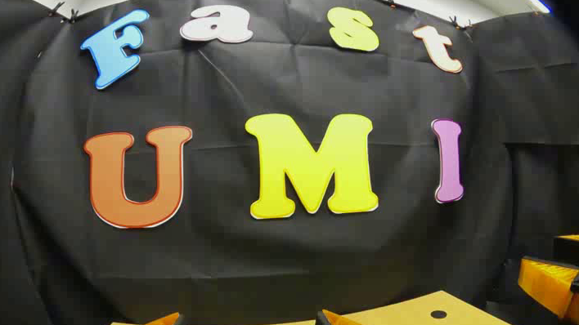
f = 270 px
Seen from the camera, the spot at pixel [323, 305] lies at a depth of 542 mm.
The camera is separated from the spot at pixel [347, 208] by 591 mm.
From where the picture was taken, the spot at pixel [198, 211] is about 528 mm away.
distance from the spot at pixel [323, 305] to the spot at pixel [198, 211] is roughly 396 mm
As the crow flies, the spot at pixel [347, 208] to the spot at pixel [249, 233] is 233 mm.
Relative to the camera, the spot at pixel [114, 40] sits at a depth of 563 mm.
